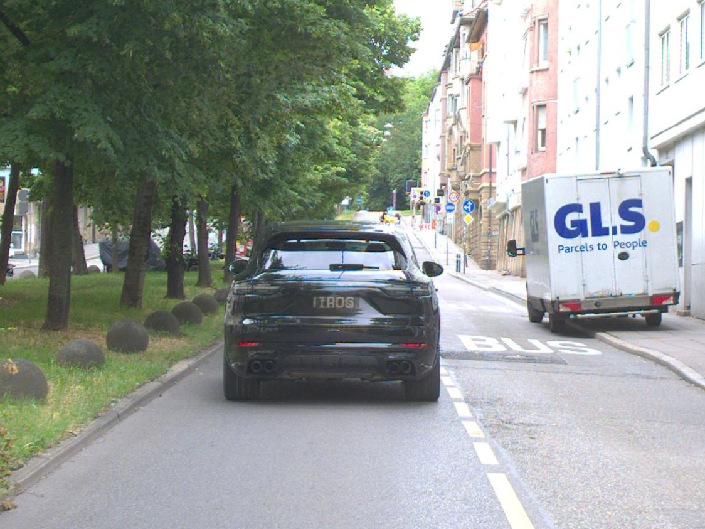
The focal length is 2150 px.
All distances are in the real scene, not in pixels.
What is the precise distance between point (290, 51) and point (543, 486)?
52.6 ft

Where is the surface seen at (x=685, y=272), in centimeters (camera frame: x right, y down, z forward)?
(565, 14, 3636)

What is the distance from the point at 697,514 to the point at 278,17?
48.8ft

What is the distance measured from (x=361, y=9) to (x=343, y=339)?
10.6m

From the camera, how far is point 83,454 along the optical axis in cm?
1435

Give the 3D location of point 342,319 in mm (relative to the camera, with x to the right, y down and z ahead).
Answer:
(-82, 465, 18415)

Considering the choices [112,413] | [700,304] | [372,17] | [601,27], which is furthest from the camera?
[601,27]

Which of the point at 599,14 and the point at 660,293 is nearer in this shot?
the point at 660,293

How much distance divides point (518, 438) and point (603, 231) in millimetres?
19425

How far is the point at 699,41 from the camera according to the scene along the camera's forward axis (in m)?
43.8

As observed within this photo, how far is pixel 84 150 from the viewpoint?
24.6 meters

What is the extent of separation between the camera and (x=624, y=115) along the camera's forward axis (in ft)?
199

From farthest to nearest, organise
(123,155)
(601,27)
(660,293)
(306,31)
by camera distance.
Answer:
(601,27)
(660,293)
(306,31)
(123,155)

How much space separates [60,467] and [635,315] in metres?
23.9

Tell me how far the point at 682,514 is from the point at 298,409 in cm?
823

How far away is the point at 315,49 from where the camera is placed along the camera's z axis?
27243mm

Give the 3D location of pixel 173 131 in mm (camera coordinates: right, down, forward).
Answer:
(-2163, -1596, 26043)

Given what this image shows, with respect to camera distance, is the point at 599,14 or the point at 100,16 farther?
the point at 599,14

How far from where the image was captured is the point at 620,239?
36.3 m

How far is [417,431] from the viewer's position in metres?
17.5

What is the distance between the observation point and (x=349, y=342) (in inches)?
722

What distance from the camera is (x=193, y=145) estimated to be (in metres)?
28.4
